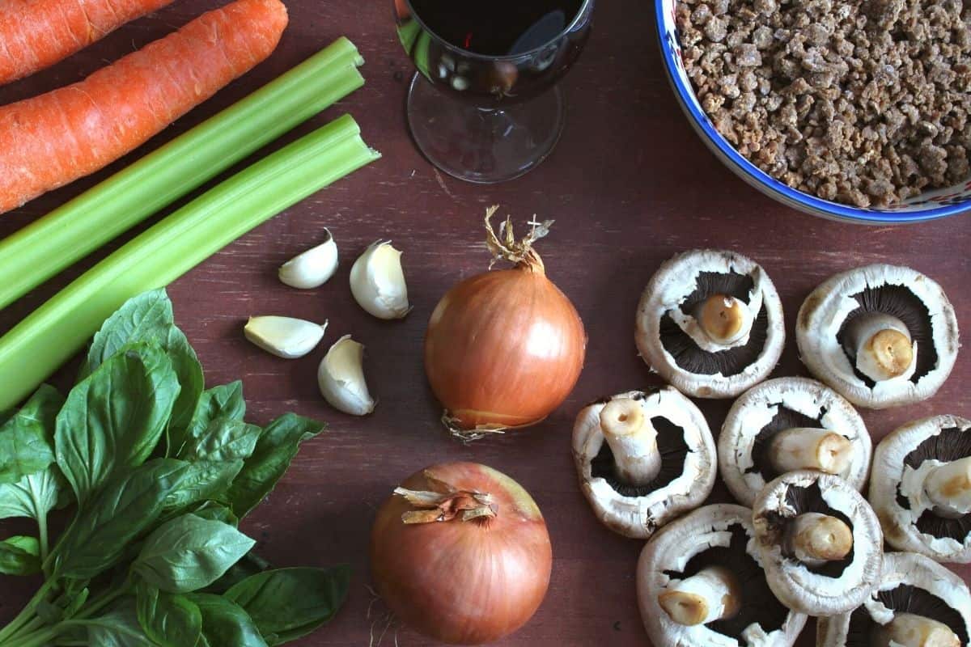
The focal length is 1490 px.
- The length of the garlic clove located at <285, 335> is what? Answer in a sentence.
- The longest visible dimension of the garlic clove located at <285, 335> is 0.035 metres.
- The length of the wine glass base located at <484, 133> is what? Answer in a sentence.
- The longest visible dimension of the wine glass base located at <484, 133> is 0.068 metres.
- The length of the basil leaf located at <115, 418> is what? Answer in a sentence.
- The longest visible dimension of the basil leaf located at <115, 418> is 0.065 metres.
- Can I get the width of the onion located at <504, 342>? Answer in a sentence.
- The span of the onion located at <504, 342> from edge to edge is 0.066 metres.
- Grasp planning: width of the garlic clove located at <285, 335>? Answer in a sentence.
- A grasp on the garlic clove located at <285, 335> requires a jaw opening of about 0.018 metres.
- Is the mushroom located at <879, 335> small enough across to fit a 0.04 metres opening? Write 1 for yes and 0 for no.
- 0
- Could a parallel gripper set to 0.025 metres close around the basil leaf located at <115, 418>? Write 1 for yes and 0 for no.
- 0
